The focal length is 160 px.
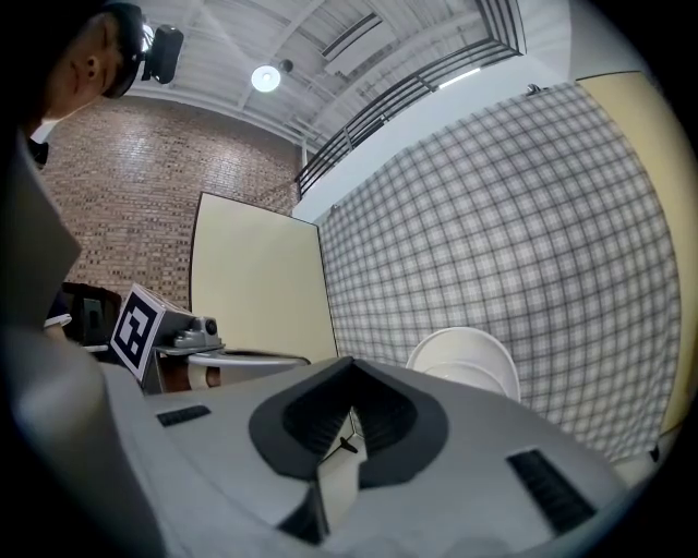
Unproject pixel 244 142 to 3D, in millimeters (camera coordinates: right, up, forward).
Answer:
(-1836, 2401, 2104)

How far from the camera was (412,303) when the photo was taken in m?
0.673

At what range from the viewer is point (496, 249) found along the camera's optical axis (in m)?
0.444

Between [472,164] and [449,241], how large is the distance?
0.332 metres

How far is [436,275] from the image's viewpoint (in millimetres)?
599

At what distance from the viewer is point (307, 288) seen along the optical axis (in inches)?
44.09

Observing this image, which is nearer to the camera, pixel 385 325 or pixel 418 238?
pixel 418 238

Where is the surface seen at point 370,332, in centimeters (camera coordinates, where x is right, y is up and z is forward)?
(11.1, -29.0, 84.7)

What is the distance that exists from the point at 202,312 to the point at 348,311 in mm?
775

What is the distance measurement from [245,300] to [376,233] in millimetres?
773

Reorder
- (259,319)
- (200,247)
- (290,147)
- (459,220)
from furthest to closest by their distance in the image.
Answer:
(290,147)
(259,319)
(200,247)
(459,220)

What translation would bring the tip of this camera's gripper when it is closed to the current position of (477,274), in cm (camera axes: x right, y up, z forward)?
(45.2, 6.9, 38.4)

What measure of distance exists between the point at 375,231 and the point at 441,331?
0.604 metres

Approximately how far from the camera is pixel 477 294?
1.601ft

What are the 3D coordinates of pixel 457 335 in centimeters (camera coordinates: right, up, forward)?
(26.0, -13.7, 34.4)

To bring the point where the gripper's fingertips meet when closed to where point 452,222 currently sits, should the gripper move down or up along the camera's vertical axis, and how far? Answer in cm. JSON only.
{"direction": "up", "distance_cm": 26.6}

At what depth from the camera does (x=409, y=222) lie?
0.685 m

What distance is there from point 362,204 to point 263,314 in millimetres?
848

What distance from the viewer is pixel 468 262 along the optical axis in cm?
51.2

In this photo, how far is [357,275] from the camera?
36.70 inches

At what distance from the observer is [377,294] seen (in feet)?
2.673

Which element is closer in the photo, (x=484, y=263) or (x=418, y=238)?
(x=484, y=263)

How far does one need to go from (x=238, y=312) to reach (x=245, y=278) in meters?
0.184

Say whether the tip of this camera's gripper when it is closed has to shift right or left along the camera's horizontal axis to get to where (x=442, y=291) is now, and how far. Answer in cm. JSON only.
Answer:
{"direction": "right", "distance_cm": 36.3}

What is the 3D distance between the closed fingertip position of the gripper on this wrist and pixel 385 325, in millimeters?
713

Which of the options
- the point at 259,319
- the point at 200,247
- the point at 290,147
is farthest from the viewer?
the point at 290,147

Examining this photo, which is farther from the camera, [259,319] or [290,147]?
[290,147]
